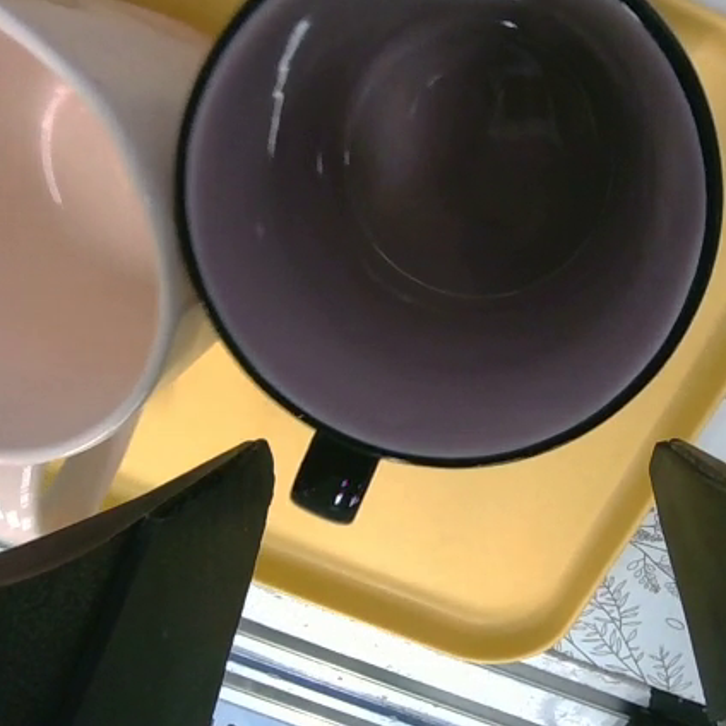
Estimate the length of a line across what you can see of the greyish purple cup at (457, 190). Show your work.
Physical size ~ 8.7 cm
Edges: (196, 285), (704, 102)
Apparent size = sqrt((704 - 196)**2 + (285 - 102)**2) = 540 px
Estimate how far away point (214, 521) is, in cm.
11.5
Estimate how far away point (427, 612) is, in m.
0.252
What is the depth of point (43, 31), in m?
0.103
